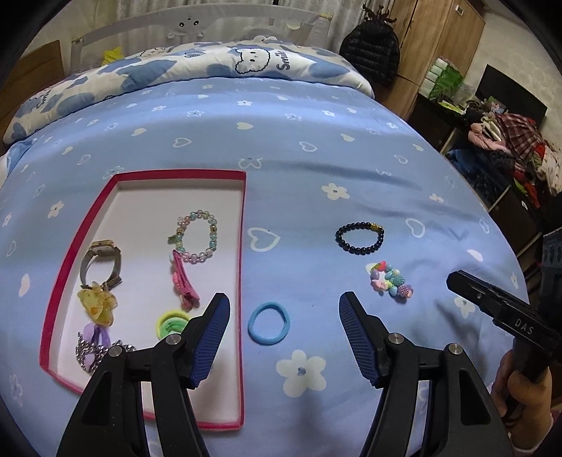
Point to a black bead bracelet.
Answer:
(358, 237)

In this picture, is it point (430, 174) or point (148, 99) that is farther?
point (148, 99)

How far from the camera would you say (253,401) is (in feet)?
0.454

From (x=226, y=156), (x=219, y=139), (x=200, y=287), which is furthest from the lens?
(x=219, y=139)

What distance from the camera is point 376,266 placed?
23.8 centimetres

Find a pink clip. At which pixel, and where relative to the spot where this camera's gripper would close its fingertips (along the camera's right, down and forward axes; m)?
(184,283), offset (-0.092, 0.004, 0.053)

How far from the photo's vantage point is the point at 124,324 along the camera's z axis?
155 millimetres

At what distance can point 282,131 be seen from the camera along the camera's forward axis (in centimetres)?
42.4

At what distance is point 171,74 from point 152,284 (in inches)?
34.57

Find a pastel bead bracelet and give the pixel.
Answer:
(198,235)

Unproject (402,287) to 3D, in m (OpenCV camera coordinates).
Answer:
(0.135, 0.053, 0.218)

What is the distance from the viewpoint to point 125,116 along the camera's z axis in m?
0.413

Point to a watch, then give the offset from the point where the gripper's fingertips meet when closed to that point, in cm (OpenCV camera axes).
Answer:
[100, 262], offset (-21.6, -0.9, 5.4)

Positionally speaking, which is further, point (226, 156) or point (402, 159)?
point (402, 159)

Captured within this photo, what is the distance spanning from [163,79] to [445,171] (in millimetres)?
1051

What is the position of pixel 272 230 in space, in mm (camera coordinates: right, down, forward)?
(-15, -12, 260)

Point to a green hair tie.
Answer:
(170, 322)

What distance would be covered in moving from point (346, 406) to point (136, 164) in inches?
17.68

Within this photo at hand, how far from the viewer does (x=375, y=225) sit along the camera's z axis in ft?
0.958

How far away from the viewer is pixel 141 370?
0.185ft

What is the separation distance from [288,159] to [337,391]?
1.131ft

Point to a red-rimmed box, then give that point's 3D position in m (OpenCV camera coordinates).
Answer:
(242, 246), at (-0.046, 0.006, 0.239)

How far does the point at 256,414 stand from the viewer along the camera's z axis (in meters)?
0.131
